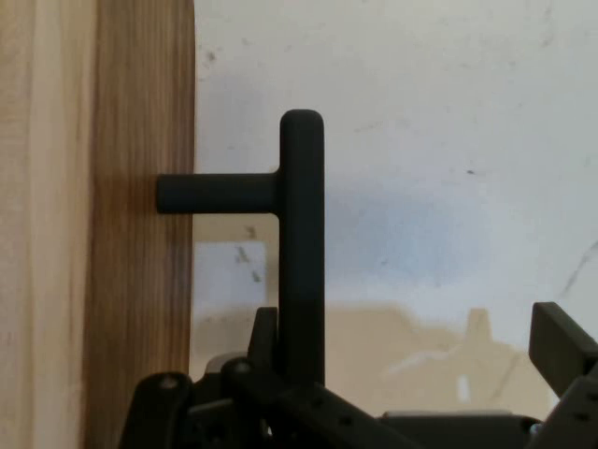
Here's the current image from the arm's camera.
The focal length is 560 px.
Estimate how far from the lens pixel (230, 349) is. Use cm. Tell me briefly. From the viewpoint of this photo, pixel (230, 349) is 25.0 centimeters away.
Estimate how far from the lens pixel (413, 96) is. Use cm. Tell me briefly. From the viewpoint of this photo, pixel (413, 96) is 25.9 centimeters away.
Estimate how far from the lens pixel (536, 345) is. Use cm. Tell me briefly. From the viewpoint of this photo, pixel (536, 345) is 17.0 centimeters away.
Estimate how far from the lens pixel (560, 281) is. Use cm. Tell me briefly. From the viewpoint of this photo, pixel (560, 281) is 24.5 centimeters away.
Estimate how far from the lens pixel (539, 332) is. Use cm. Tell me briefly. From the viewpoint of this photo, pixel (539, 332) is 16.8 centimeters away.
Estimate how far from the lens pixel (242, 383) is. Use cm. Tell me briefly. From the viewpoint of this photo, pixel (242, 383) is 12.1 centimeters away.
